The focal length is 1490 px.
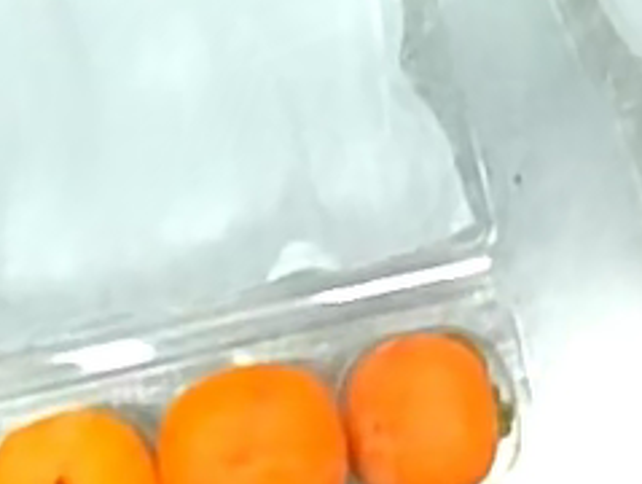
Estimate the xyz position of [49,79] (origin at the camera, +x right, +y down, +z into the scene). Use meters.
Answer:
(-0.085, -0.051, 0.473)

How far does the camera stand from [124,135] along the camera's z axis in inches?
18.58

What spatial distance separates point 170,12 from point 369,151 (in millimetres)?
76

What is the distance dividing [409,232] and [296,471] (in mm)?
81

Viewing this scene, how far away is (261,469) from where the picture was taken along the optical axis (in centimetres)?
41.7

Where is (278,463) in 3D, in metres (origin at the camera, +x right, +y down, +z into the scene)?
(-0.012, 0.062, 0.417)

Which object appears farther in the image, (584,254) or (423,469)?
(584,254)

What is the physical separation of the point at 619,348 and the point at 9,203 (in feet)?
0.639

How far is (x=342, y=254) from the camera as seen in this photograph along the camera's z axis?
17.58 inches

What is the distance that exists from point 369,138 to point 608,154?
74 mm

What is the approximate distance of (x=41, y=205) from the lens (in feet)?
1.535

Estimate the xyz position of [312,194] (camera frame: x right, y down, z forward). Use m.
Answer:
(-0.002, -0.014, 0.466)

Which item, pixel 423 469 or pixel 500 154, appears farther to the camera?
pixel 500 154

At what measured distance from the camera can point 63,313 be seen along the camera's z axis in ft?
1.513

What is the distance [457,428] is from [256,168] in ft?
0.354

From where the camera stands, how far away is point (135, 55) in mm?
473

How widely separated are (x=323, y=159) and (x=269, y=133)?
19 mm

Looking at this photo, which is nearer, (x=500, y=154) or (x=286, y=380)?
(x=286, y=380)

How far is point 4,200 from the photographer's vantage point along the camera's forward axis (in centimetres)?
46.8

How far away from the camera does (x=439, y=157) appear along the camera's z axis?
0.455 m

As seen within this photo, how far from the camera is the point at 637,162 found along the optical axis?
17.84 inches
